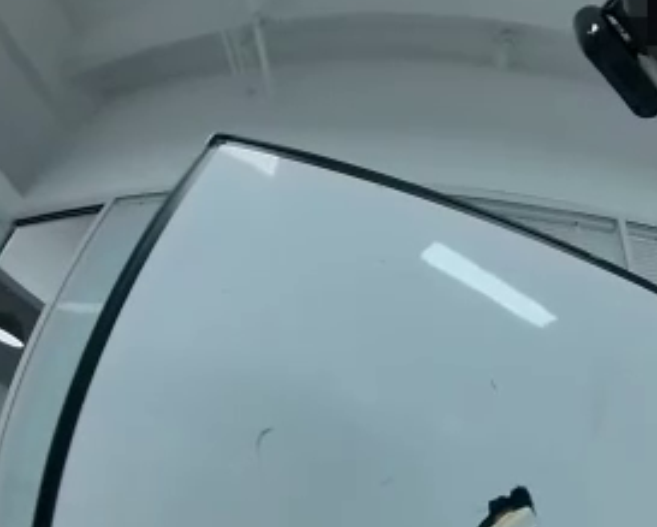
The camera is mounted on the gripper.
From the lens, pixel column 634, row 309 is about 44 centimeters away.
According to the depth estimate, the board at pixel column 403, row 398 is 34 centimeters from the camera.
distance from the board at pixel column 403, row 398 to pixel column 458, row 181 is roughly 119 centimeters
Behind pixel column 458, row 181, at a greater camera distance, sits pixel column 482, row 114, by 24 centimeters.
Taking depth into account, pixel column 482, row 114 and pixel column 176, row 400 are 171 centimeters apart.
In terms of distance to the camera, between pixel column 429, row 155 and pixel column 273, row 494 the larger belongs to pixel column 429, row 155.
